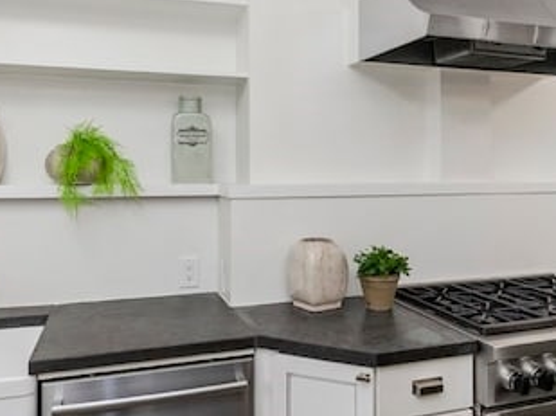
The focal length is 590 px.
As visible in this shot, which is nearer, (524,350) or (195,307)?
(524,350)

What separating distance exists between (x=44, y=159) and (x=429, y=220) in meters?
1.56

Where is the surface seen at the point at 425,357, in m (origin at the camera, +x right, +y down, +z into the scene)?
(0.43, 0.43, 1.76)

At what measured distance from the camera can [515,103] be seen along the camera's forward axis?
264 centimetres

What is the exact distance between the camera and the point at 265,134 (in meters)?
2.26

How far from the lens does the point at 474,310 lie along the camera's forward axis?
207 cm

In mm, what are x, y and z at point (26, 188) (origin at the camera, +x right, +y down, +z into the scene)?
(-902, -78, 2133)

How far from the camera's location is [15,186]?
7.03 ft

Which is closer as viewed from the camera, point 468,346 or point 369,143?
point 468,346

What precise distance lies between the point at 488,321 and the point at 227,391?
85 cm

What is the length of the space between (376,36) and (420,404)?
4.12ft

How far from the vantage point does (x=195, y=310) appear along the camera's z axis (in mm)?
2184

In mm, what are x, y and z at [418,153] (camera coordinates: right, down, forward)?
(604, -236, 2491)

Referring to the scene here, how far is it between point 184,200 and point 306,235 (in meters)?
0.52

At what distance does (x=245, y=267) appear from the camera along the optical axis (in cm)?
223

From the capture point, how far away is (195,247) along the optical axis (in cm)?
243

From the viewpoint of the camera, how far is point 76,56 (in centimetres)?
225

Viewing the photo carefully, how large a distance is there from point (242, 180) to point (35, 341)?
3.05ft

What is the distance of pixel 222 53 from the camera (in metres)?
2.42

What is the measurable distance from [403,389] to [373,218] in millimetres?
799

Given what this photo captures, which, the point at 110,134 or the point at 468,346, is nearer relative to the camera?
the point at 468,346
